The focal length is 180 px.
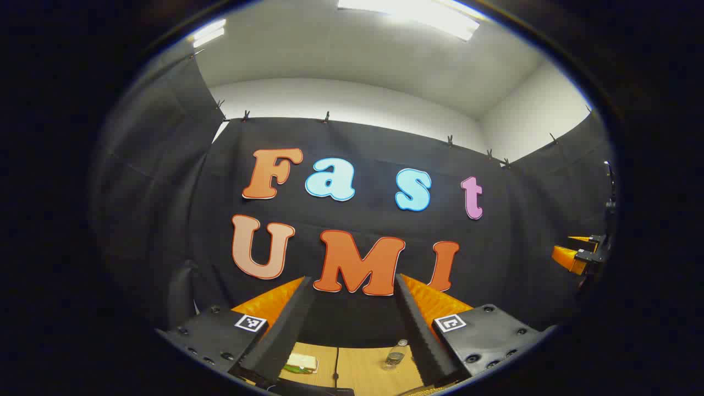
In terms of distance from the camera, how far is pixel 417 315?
0.246ft
